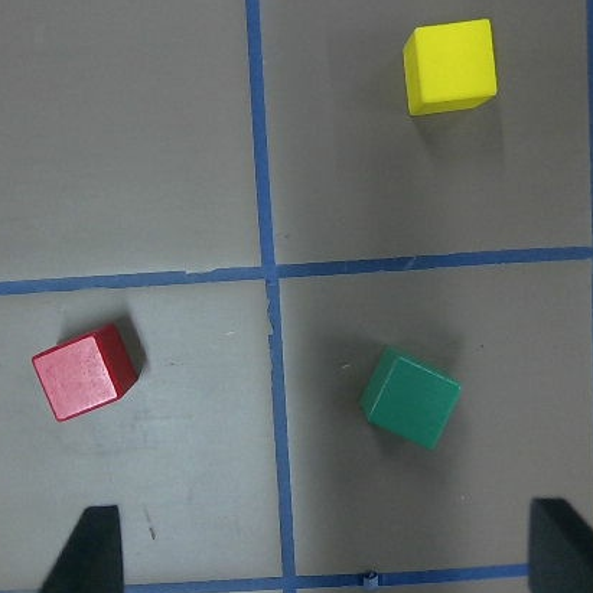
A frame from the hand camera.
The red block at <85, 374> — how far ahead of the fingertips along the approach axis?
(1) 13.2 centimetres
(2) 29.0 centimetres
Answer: (2)
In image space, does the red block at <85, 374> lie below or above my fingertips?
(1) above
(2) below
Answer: (1)
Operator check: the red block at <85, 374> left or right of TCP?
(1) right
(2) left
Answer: (2)
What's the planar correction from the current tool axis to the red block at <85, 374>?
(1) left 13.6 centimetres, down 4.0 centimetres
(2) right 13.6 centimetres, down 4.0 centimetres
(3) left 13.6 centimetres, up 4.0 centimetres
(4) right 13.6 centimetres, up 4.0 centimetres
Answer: (1)
